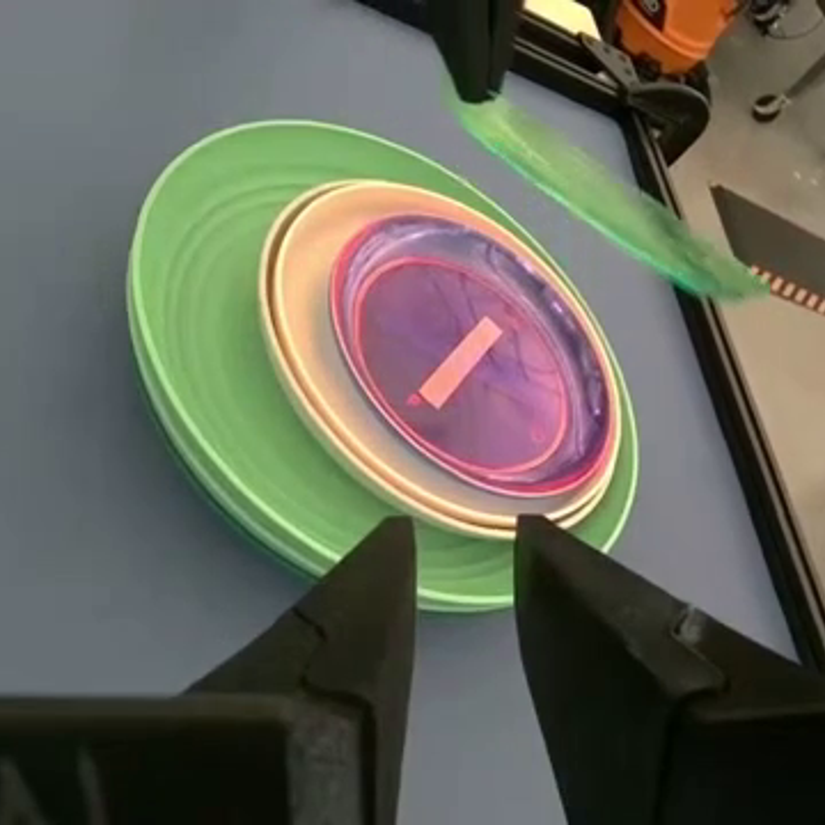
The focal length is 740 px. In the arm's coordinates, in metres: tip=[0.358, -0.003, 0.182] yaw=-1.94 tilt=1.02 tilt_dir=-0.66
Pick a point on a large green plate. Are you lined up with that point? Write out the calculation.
Large green plate: pixel (296, 500)
Going straight down, the gripper lands at: (182, 755)
Gap right in the image ≈ 0.018 m
Gap up in the image ≈ 0.080 m
Image right, in the arm's axes = (cos(yaw), sin(yaw)) = (cos(-1.94), sin(-1.94)) = (-0.361, -0.933)
Image up, in the arm's axes = (-sin(yaw), cos(yaw)) = (0.933, -0.361)
Move = gap right × image right + gap up × image up = 0.018 × (-0.361, -0.933) + 0.080 × (0.933, -0.361) = (0.068, -0.046) m
New position = tip + move = (0.358, -0.003) + (0.068, -0.046) = (0.426, -0.049) m
Length of the move = √(0.068² + (-0.046)²) = 0.082 m
Lined up (within 0.02 m)? 0.082 ≥ 0.02, so no
